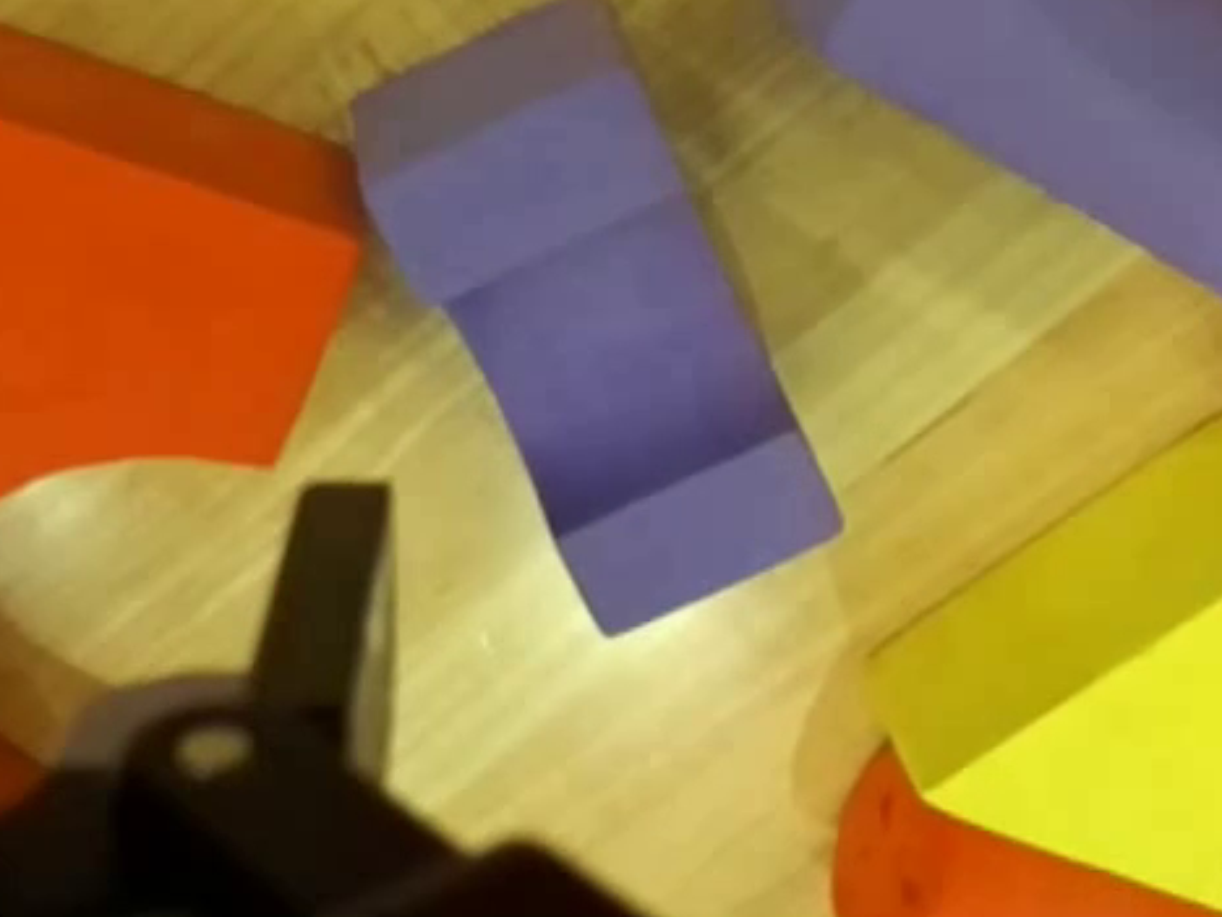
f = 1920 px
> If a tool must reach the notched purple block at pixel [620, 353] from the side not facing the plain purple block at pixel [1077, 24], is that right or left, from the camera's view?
left
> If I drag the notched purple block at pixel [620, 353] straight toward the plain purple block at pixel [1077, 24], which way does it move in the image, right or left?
right
